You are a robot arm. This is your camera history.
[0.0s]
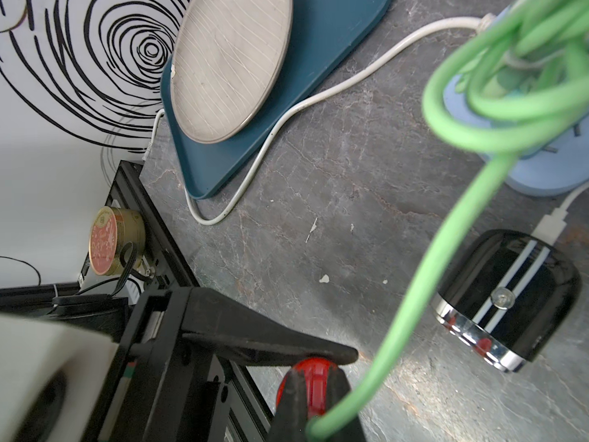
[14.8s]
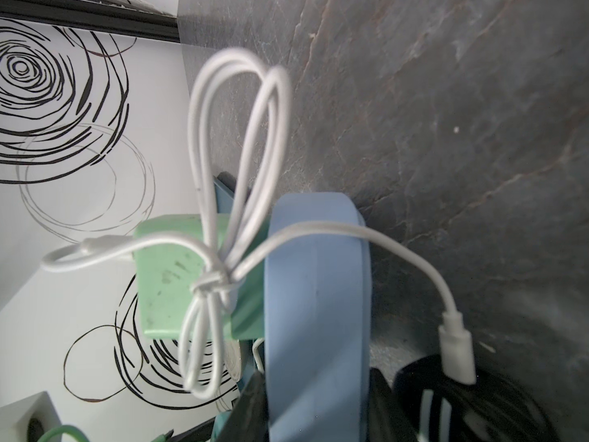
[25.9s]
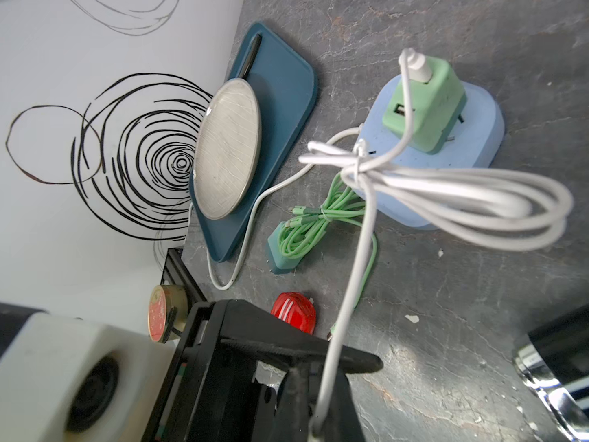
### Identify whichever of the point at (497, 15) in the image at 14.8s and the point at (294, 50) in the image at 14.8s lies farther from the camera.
point at (294, 50) in the image at 14.8s

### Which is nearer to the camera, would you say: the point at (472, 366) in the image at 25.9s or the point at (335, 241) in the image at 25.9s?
point at (472, 366) in the image at 25.9s

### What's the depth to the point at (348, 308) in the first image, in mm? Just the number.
228

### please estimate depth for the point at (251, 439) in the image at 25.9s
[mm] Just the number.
146

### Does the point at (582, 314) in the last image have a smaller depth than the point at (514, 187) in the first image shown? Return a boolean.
true

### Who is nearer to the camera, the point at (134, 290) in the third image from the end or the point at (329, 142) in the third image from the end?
point at (329, 142) in the third image from the end

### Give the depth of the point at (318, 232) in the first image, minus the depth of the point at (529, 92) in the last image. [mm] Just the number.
83

